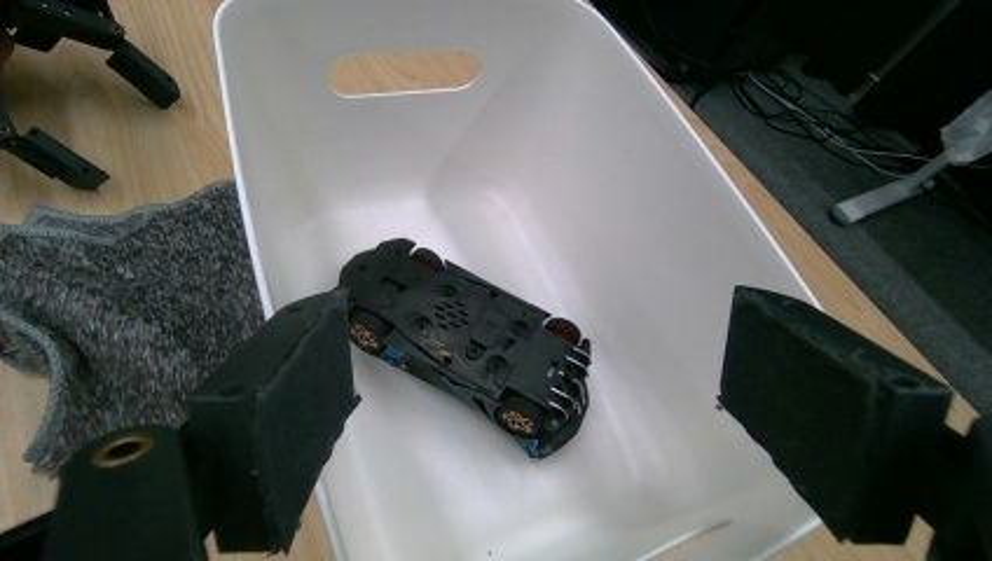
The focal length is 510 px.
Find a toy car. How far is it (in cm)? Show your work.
Location: (436, 321)
Opposite edges: (350, 262), (585, 411)
Apparent size = √((585 − 350)² + (411 − 262)²) = 278 px
Actual size ≈ 15.0 cm
Distance = focal length × actual size / apparent size = 510 × 15.0 / 278 = 27.5 cm
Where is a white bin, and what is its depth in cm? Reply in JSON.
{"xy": [541, 169], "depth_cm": 33.6}
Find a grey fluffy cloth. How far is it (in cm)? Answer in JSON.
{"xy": [129, 293], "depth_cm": 23.2}
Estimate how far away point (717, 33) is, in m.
1.644
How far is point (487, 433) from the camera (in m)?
0.284
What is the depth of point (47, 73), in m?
0.341
